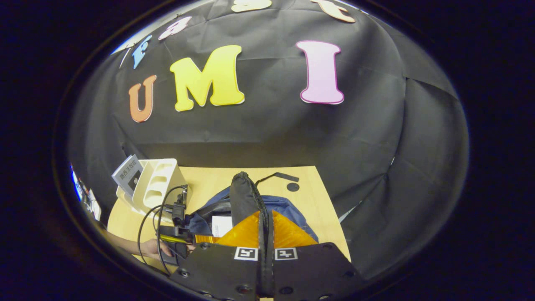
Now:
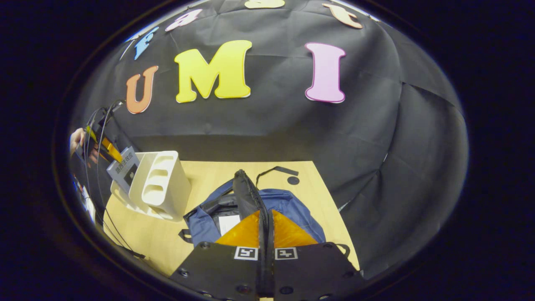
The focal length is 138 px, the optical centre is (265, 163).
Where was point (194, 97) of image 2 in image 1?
[191, 105]
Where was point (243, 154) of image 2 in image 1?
[242, 160]
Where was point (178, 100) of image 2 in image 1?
[177, 109]
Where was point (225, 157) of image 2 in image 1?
[225, 163]
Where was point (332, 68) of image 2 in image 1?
[326, 67]
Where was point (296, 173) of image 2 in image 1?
[297, 179]
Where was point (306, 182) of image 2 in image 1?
[306, 189]
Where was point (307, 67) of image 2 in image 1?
[301, 67]
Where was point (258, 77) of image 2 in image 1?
[251, 82]
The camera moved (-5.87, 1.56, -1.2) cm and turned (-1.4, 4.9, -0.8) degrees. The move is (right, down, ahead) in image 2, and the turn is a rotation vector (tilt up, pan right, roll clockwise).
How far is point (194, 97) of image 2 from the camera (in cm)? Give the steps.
Same point in image 1: (191, 105)
Lens distortion: too large to triangulate
Depth by eye ≈ 49.1 cm
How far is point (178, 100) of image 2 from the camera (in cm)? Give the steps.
Same point in image 1: (177, 109)
Lens distortion: too large to triangulate
Depth by eye ≈ 49.4 cm
